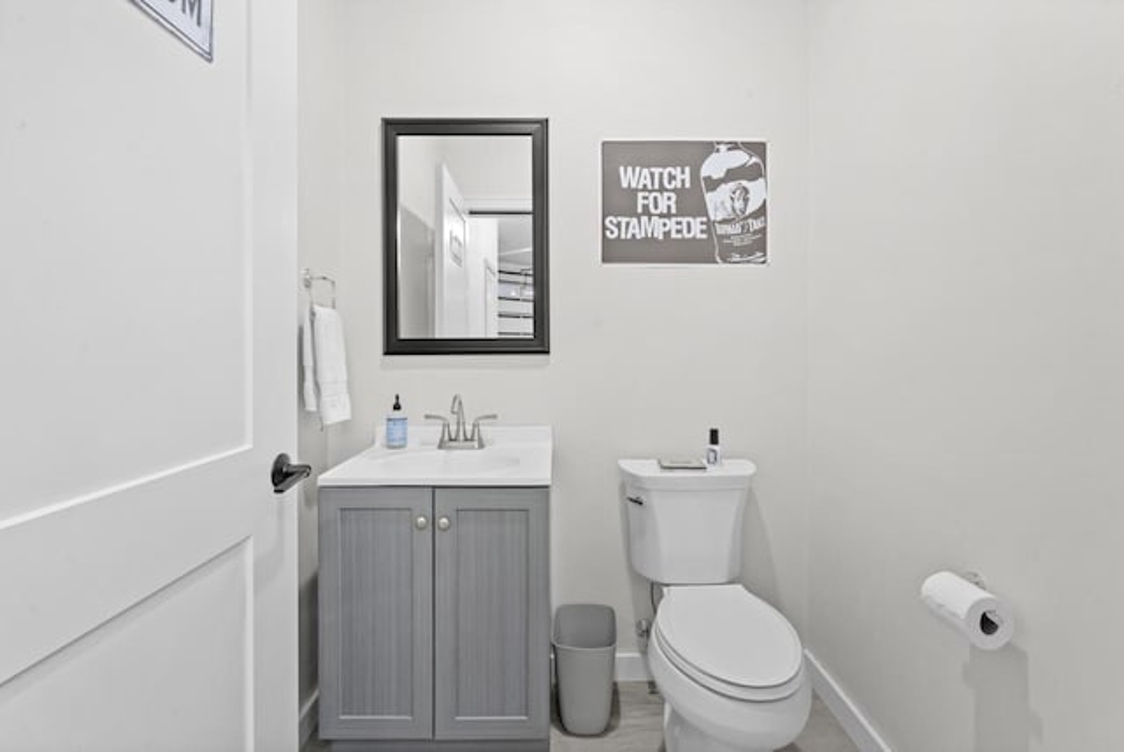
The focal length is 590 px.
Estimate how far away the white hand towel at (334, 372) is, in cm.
178.4
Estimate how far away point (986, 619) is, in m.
1.130
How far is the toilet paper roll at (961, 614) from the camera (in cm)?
112.8
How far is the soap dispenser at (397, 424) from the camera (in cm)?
198.6
